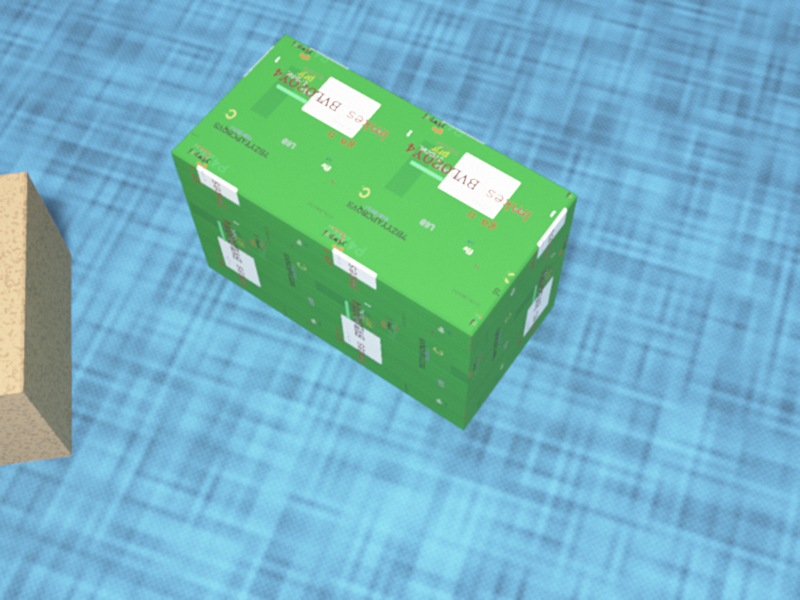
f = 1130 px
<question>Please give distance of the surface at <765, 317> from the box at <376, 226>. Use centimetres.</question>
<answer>About 16.4 centimetres, straight-line.</answer>
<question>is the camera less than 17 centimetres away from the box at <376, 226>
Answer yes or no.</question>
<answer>No</answer>
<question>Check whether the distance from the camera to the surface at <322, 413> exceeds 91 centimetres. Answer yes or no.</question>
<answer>No</answer>
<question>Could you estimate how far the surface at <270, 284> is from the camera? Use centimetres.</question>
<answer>Close to 41.4 centimetres.</answer>
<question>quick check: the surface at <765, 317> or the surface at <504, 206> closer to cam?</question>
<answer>That's the surface at <504, 206>.</answer>
